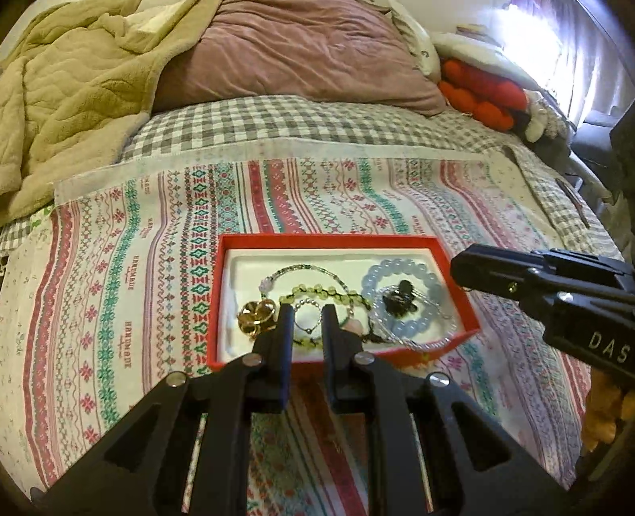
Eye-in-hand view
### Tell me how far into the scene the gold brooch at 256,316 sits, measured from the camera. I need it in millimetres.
About 141 mm.

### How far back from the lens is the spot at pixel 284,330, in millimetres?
About 97 mm.

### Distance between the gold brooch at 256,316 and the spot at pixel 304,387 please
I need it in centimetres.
About 6.1 cm.

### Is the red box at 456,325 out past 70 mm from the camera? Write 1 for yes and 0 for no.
1

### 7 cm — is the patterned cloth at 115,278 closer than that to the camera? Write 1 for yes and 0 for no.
0

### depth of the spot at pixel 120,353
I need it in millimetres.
About 135 mm.

